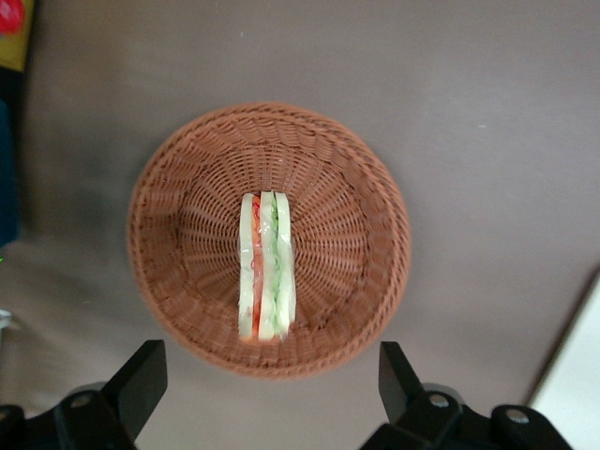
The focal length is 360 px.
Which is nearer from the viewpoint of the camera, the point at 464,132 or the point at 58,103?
the point at 464,132

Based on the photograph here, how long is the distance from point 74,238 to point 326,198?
1.039ft

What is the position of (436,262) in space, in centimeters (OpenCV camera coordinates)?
(15.1, 3.7, 41.0)

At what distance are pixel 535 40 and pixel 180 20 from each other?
35.5 centimetres

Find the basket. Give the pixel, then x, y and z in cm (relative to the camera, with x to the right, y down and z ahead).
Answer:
(361, 234), at (6.5, 0.5, 40.2)

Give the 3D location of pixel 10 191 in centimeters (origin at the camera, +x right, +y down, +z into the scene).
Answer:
(-32.1, -4.2, 39.7)

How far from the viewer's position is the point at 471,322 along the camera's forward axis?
42.3 centimetres

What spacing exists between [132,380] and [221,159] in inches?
12.14

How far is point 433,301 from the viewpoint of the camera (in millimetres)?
421

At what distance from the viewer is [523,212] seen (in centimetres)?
38.8

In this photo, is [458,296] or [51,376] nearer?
[458,296]

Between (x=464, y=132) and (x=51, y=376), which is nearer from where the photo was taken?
(x=464, y=132)

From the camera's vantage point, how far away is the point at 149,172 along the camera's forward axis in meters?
0.366

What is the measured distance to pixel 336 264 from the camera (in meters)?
0.408

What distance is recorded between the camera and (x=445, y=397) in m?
0.104

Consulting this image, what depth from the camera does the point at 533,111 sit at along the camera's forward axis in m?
0.364

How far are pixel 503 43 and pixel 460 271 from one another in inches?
9.31

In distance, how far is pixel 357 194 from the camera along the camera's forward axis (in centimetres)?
38.9
